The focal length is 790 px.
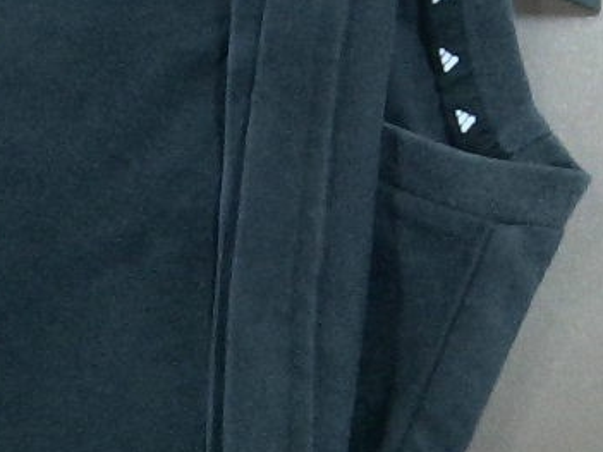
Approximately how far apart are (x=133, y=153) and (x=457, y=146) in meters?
0.09

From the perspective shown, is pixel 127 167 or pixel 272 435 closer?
pixel 272 435

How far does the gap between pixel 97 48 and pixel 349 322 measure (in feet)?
0.33

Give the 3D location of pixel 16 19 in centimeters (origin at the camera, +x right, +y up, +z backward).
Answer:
(-7.9, 5.7, -22.0)

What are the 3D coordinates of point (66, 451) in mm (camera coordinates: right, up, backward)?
(-57, -55, -191)

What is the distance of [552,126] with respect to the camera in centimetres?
21.7

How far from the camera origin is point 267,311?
7.56 inches

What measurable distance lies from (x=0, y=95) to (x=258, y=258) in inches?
3.38

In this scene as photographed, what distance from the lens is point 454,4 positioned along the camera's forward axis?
216 mm

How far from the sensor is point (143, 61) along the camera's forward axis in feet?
0.71

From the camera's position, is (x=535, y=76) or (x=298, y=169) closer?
(x=298, y=169)

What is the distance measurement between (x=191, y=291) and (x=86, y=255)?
29mm

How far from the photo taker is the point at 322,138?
0.20 m

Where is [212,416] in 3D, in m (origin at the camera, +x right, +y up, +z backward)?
(-0.021, -0.046, -0.189)

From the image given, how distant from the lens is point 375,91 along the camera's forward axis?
20.5 cm

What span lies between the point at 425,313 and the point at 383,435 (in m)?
0.03

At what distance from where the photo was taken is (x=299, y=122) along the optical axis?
0.20 metres

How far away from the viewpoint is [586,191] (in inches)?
8.36

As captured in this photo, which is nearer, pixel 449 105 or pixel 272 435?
pixel 272 435

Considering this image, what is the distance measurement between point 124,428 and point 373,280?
71 mm

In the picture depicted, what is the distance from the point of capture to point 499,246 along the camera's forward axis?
0.638ft
